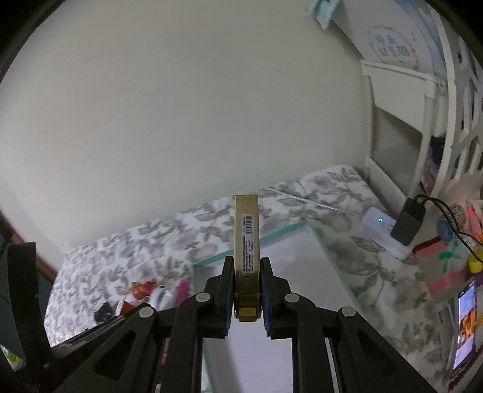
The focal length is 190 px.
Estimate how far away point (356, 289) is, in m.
0.238
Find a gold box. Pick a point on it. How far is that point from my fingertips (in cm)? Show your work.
Where the fingertips would meet: pixel (246, 264), depth: about 12.9 cm
Gold box: pixel (246, 241), depth: about 11.1 cm
Forward = object depth - fingertip depth = 11.1 - 12.9 = -1.8 cm
Right of the fingertips: about 0.0 cm
Down from the fingertips: about -1.9 cm
Total distance = sqrt(forward^2 + right^2 + down^2) = sqrt((-1.8)^2 + 0.0^2 + (-1.9)^2) = 2.6 cm
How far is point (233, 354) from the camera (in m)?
0.225
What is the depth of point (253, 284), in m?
0.100
